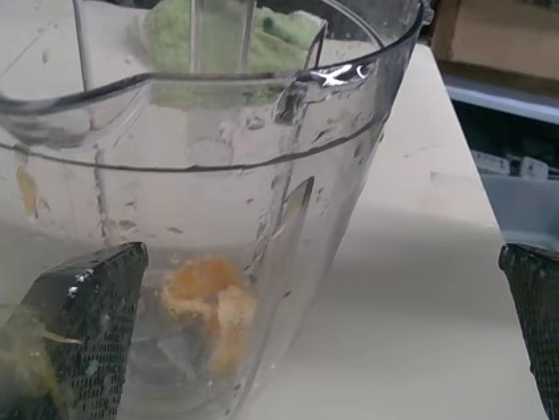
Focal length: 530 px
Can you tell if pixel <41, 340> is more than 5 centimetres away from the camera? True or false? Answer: true
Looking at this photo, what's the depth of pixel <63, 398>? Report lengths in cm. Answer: Roughly 6.2 centimetres from the viewpoint.
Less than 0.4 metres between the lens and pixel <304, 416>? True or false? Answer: true
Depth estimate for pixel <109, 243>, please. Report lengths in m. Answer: Estimated at 0.106 metres.
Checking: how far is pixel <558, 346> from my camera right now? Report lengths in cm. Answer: The camera is 8.2 centimetres from pixel <558, 346>.
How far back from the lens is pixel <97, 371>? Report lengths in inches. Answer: 2.9 inches, roughly.
